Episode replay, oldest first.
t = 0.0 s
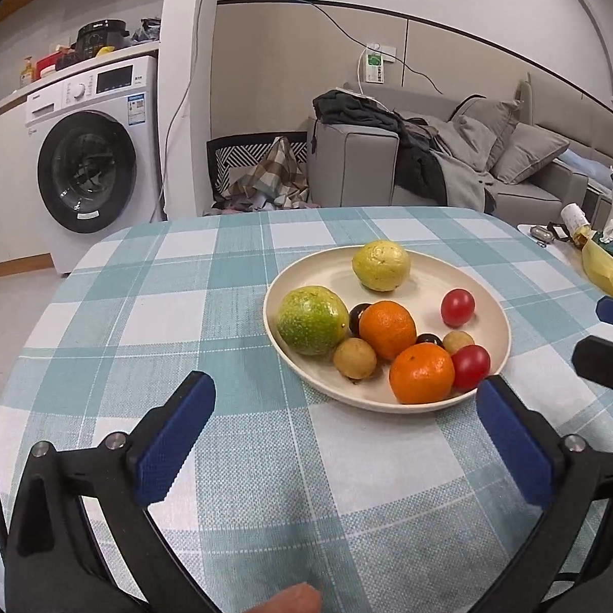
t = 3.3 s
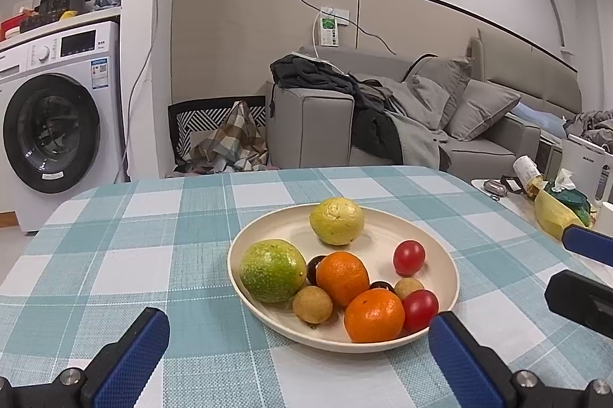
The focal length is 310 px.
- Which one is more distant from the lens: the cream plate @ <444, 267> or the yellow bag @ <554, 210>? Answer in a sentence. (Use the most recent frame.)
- From the camera's viewpoint, the farther of the cream plate @ <444, 267> and the yellow bag @ <554, 210> is the yellow bag.
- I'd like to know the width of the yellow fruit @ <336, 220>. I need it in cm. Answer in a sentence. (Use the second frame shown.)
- The real-world width of the yellow fruit @ <336, 220> is close to 4.9 centimeters.
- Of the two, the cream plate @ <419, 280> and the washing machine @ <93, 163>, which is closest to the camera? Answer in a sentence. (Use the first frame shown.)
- The cream plate @ <419, 280> and the washing machine @ <93, 163> differ in depth, and the closer of them is the cream plate.
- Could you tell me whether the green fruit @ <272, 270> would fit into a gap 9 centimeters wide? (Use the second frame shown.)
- yes
